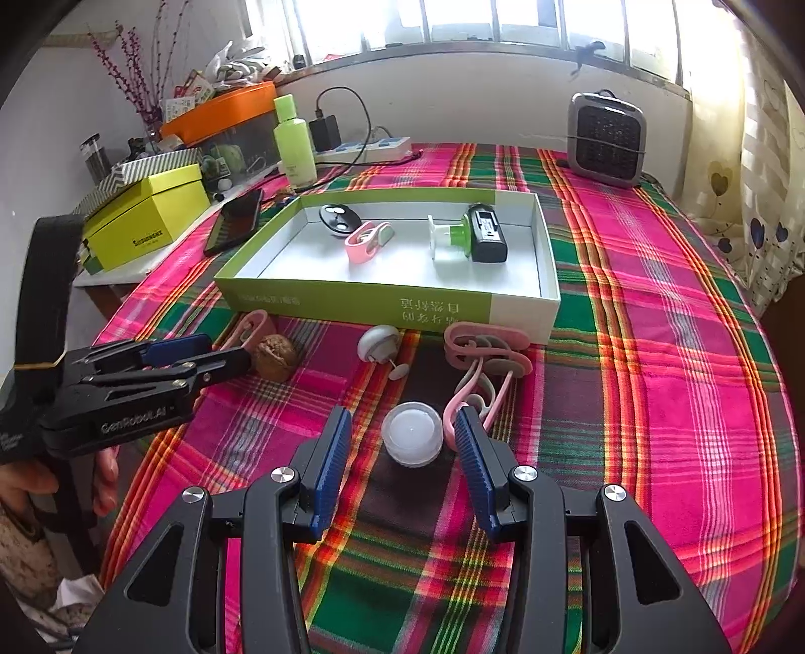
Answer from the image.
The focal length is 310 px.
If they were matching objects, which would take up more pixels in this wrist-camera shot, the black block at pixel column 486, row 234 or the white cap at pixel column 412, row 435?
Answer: the white cap
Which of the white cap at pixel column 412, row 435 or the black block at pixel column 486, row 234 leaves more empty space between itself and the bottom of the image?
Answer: the black block
